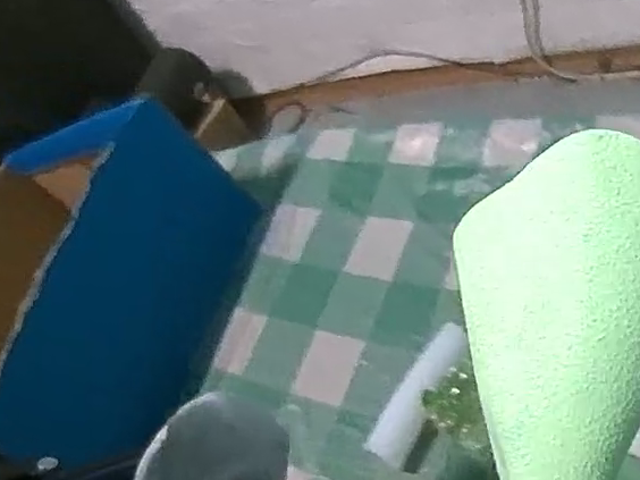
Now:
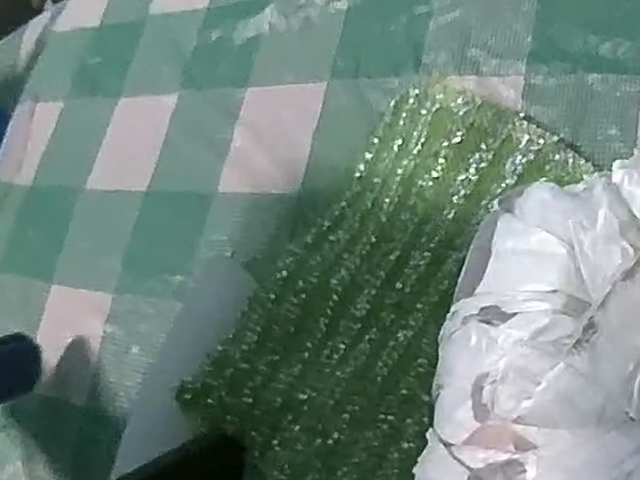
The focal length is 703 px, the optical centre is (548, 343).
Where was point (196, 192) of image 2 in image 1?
[430, 287]
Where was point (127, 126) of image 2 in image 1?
[373, 238]
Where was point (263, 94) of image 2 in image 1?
hidden
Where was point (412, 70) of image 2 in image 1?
hidden
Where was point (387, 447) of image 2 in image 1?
hidden
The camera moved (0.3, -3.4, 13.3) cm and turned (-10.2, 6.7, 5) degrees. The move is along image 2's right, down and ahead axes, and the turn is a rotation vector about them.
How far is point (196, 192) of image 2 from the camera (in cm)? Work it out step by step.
Same point in image 1: (430, 287)
Lens distortion: too large to triangulate
Depth ≈ 18.5 cm
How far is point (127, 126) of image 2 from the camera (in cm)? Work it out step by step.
Same point in image 1: (373, 238)
Lens distortion: too large to triangulate
Depth ≈ 19.7 cm
